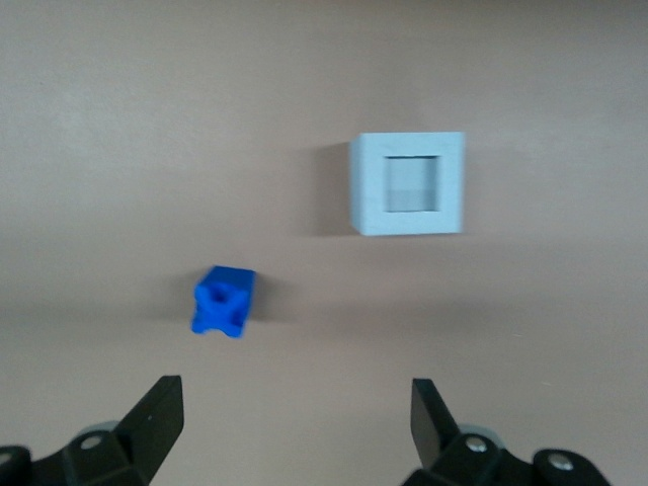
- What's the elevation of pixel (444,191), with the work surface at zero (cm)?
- 7.7 cm
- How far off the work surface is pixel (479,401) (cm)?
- 0.0 cm
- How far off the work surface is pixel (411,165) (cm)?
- 6.8 cm
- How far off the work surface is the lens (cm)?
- 42.3 cm
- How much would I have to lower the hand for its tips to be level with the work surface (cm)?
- 27.9 cm
